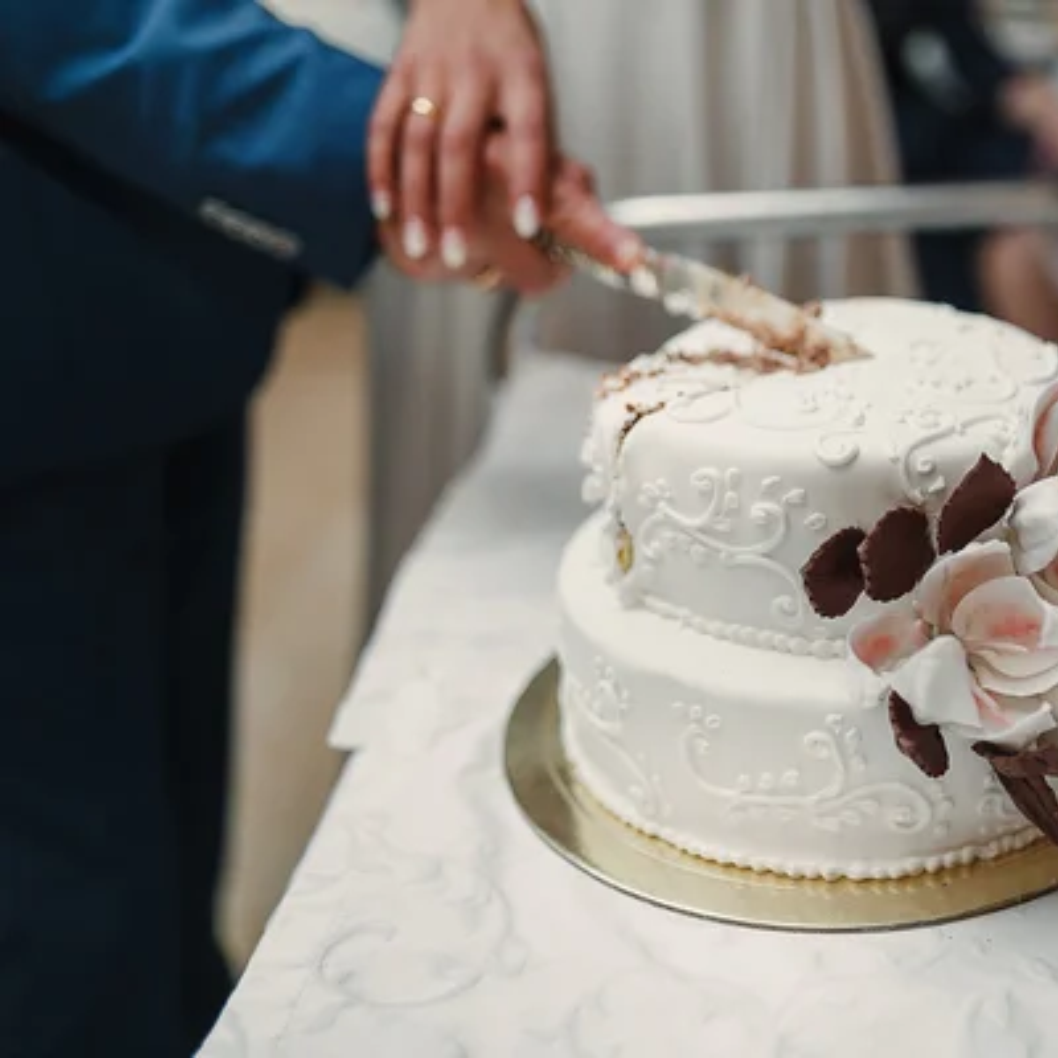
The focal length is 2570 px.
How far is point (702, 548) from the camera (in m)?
1.116
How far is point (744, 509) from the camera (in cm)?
109.6
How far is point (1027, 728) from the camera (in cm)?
103.7
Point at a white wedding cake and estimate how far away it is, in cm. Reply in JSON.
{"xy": [871, 596], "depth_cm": 104.6}
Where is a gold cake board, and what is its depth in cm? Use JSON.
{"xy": [802, 895], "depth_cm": 110.9}
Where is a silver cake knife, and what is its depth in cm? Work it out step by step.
Pixel: (718, 302)
Endpoints: (535, 239), (866, 353)
Span in pixels = sqrt((866 - 535)^2 + (353 - 239)^2) = 350 px
Real span: about 16.7 cm
Distance = focal length * real span / span in pixels = 2570 * 16.7 / 350 = 122.6 cm
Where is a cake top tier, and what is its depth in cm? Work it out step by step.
Pixel: (797, 453)
Endpoints: (612, 538), (1056, 347)
Span in pixels = sqrt((1056 - 612)^2 + (538 - 347)^2) = 483 px
Real span: about 21.0 cm
Distance = focal length * real span / span in pixels = 2570 * 21.0 / 483 = 111.7 cm
